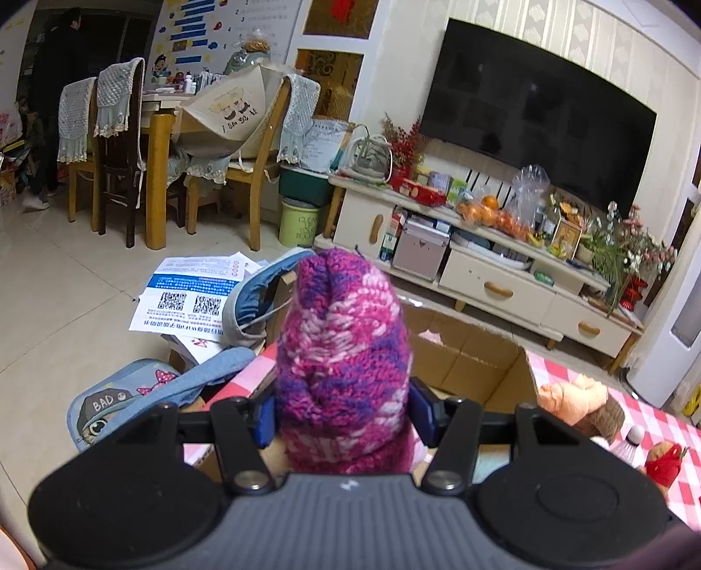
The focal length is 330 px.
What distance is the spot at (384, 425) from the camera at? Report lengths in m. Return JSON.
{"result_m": 0.110}
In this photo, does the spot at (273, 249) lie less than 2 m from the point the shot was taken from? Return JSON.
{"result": true}
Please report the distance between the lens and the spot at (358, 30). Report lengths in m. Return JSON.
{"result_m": 1.206}
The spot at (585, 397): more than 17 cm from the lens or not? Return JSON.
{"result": true}
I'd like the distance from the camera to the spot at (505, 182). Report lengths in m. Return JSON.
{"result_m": 1.354}
